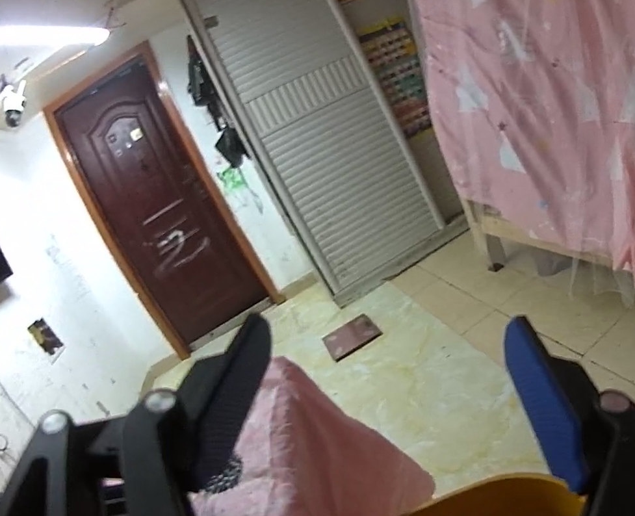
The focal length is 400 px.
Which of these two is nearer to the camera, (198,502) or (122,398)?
(198,502)

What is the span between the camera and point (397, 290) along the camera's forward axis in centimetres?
212.3

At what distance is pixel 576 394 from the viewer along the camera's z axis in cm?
7.2

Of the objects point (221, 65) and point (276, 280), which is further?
point (276, 280)

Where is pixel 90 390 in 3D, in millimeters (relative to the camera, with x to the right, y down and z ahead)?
(-1309, 757, 1912)

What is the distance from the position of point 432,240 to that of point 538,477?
6.922ft

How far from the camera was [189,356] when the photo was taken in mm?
2784

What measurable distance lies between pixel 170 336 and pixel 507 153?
2.473 metres

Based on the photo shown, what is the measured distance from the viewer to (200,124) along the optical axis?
8.106ft

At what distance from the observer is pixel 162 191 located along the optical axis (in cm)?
264.5

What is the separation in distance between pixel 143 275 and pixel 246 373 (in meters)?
2.864

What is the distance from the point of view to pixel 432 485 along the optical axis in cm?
47.3

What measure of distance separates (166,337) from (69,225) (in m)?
1.062

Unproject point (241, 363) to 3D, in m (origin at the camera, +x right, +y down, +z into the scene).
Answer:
(-0.020, 0.027, 0.099)

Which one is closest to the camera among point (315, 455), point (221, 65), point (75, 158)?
point (315, 455)

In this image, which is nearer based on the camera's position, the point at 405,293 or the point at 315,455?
the point at 315,455

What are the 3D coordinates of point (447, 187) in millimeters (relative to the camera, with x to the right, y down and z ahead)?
(775, -422, 2284)

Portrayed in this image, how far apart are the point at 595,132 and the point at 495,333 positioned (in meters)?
0.832

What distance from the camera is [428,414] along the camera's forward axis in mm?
1232

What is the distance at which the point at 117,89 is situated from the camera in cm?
241.4

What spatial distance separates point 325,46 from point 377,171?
2.474 ft

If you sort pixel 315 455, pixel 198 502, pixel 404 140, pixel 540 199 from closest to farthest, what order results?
pixel 198 502 → pixel 315 455 → pixel 540 199 → pixel 404 140

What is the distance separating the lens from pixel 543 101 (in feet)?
3.379
